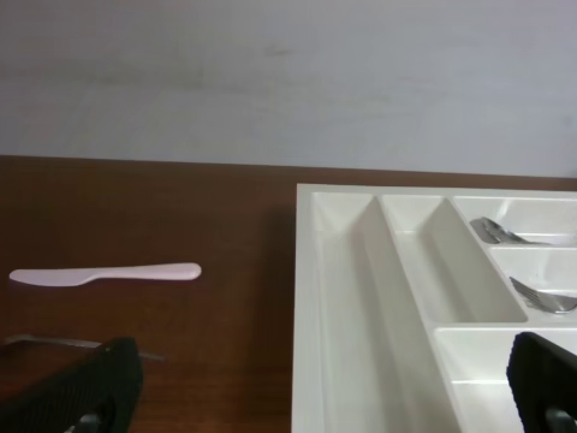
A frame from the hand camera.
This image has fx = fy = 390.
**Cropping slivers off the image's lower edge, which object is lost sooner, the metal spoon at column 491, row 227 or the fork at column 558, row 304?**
the fork

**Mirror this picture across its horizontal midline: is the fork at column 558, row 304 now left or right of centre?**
right

